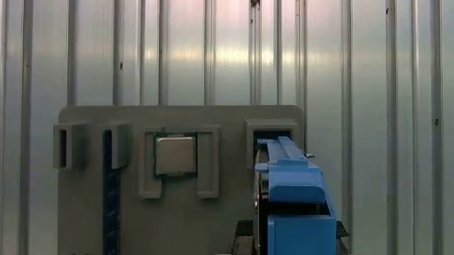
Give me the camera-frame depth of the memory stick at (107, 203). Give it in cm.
Depth: 29.4 cm.
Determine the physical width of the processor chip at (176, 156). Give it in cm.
Approximately 3.2 cm.
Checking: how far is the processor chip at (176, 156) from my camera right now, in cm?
Somewhere near 30.7 cm.
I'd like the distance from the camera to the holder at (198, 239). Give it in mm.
Its depth is about 314 mm.
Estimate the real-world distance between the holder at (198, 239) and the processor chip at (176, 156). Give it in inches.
It comes to 2.9 in.
